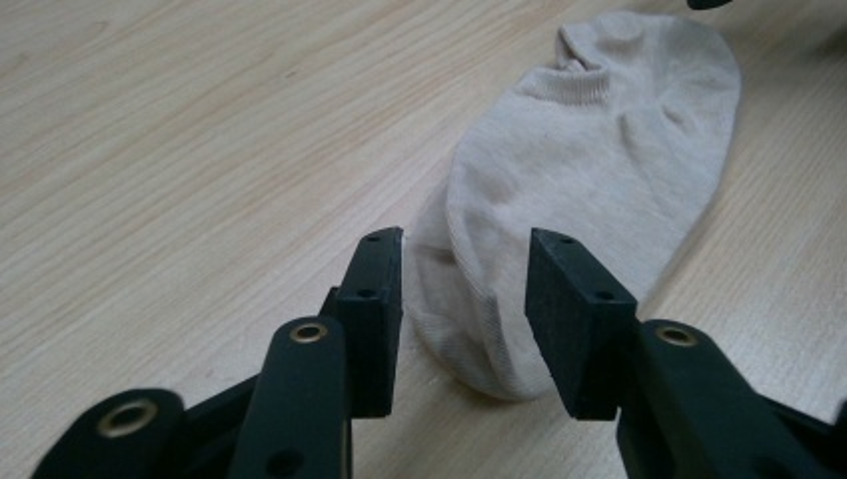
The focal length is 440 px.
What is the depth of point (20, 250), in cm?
16.4
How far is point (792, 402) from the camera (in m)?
0.129
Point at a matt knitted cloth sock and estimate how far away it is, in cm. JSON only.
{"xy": [590, 156], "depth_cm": 16.9}
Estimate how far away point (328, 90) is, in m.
0.206
